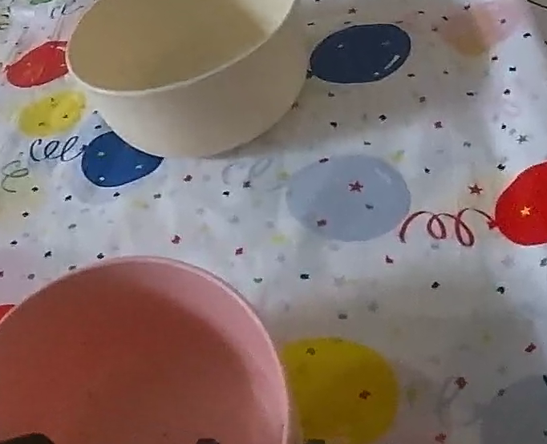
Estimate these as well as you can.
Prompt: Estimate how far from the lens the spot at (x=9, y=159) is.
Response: 0.314 meters.

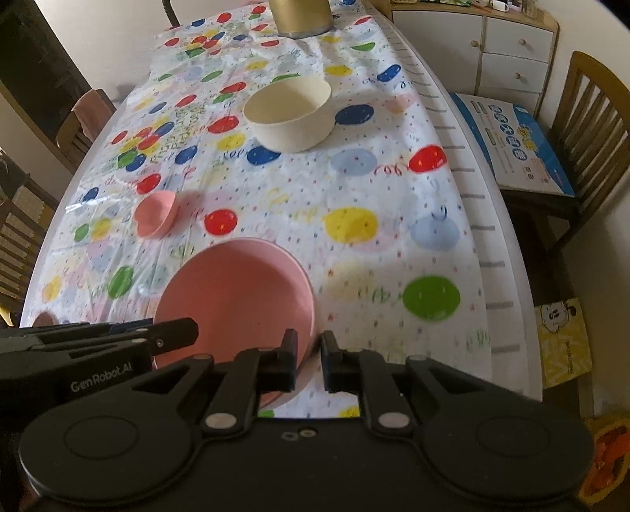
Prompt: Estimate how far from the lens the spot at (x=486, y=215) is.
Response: 0.248 meters.

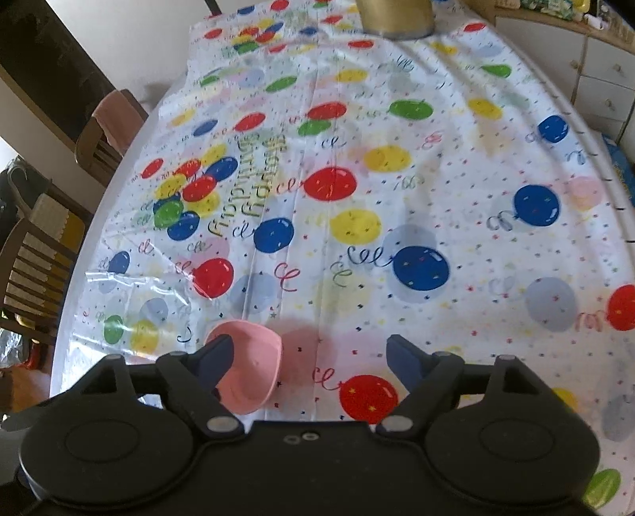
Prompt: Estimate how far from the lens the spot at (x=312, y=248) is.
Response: 0.258 meters.

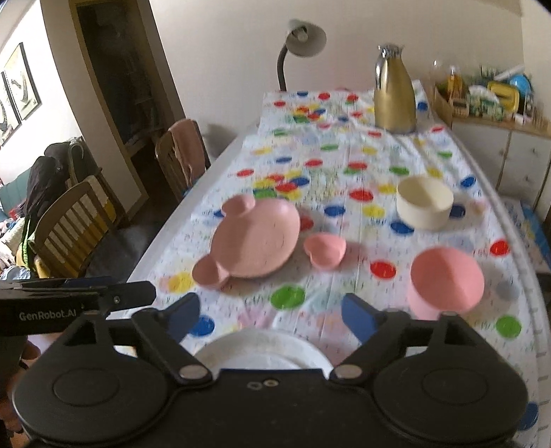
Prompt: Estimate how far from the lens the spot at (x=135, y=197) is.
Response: 2.212 meters.

